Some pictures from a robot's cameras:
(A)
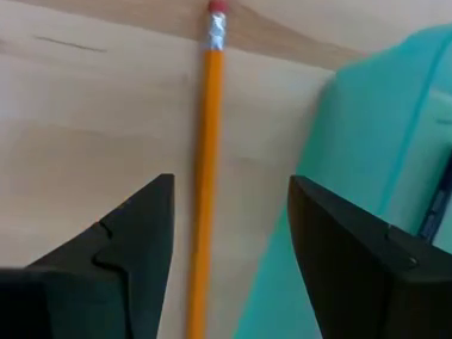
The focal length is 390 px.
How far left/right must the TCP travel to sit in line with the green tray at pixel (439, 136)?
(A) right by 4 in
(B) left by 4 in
(A) right by 4 in
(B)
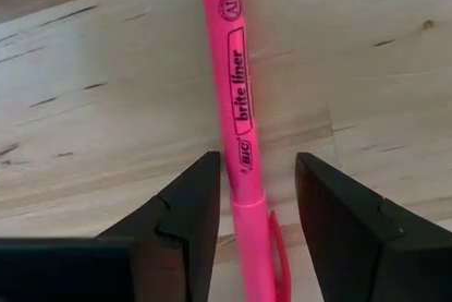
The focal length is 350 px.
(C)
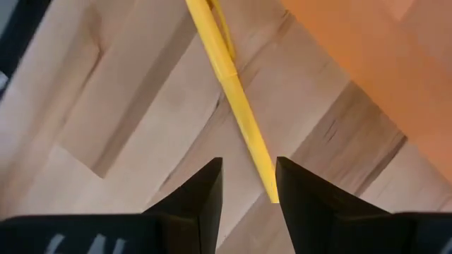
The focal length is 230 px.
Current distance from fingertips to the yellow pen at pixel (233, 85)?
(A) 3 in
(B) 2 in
(B) 2 in
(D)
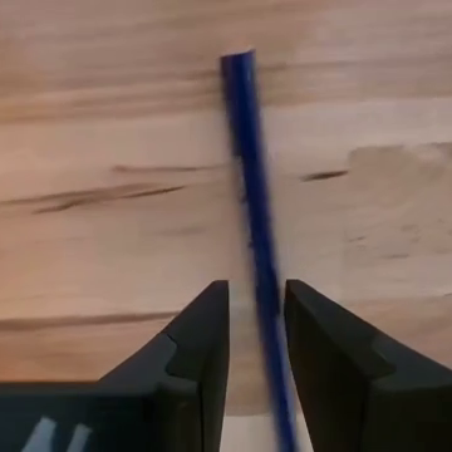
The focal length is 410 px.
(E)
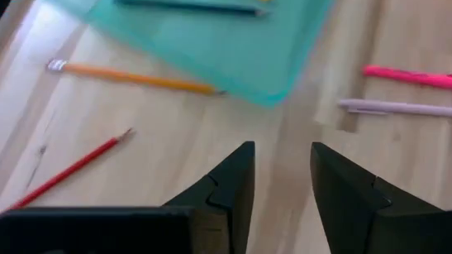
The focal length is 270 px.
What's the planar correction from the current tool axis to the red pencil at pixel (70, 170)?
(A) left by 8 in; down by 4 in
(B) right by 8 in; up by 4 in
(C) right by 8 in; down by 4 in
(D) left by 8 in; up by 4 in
(A) left by 8 in; down by 4 in
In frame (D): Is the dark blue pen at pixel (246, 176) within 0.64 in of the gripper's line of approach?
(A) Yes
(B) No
(B) No
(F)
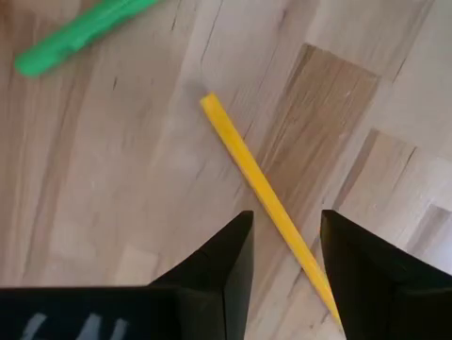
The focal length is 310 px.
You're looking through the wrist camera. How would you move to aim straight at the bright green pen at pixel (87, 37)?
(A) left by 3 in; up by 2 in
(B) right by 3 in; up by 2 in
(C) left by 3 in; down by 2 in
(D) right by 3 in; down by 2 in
(A) left by 3 in; up by 2 in
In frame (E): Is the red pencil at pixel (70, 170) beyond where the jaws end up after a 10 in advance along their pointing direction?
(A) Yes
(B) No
(B) No
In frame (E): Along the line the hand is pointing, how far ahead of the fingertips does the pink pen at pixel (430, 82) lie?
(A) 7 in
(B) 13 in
(A) 7 in
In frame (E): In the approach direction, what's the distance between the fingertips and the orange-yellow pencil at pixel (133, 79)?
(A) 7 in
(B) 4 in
(A) 7 in
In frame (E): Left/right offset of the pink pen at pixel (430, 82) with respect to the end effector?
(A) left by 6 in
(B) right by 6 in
(B) right by 6 in
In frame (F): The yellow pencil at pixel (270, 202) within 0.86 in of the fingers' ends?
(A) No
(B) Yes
(A) No
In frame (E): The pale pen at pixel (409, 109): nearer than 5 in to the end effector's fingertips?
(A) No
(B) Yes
(A) No
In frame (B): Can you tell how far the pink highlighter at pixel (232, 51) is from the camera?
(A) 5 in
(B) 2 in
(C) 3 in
(C) 3 in
